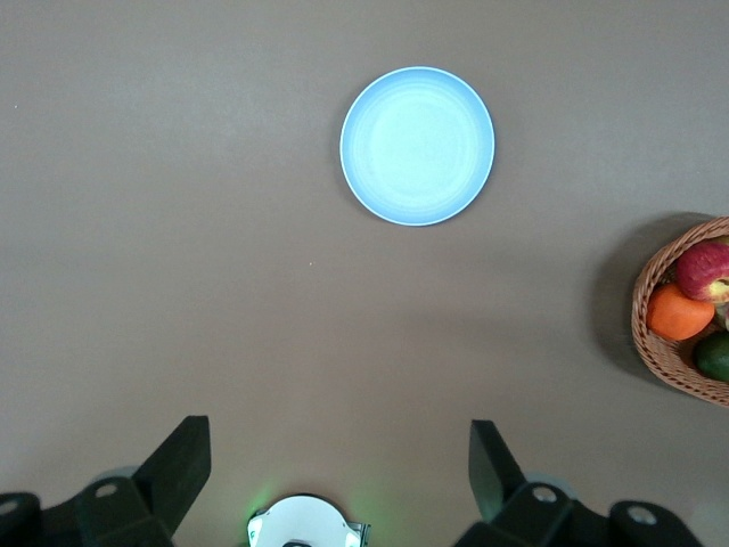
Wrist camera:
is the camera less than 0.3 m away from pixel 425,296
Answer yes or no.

No

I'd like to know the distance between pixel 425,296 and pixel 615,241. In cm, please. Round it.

28 cm

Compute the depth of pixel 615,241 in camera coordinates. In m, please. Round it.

0.61 m

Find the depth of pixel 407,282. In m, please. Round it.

0.64 m

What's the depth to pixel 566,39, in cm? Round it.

55 cm

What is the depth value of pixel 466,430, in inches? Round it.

27 in

